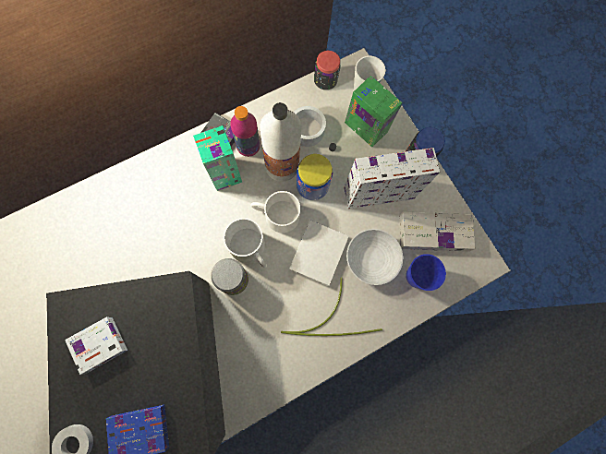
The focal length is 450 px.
[request] How far is the box at pixel (319, 253) from where the picture was taken, in cm?
[reply] 109.9 cm.
[request] From where this photo was taken, how far away is the bowl at pixel (374, 256), in cm?
[reply] 111.9 cm.
[request] The spot at (78, 433) vs the mug at pixel (245, 241), which is nearer the lens?
[reply] The spot at (78, 433).
[request] I'd like the distance from the camera to the bottle at pixel (245, 132). Give it in cm.
[reply] 103.4 cm.
[request] What depth does the camera see the spot at (141, 40) at, in cm?
[reply] 107.1 cm.
[request] What's the camera's distance to the spot at (383, 159), in cm?
[reply] 95.9 cm.
[request] Would you say the spot at (486, 223) sits under 83 cm away from the camera? Yes or no?
[reply] No.
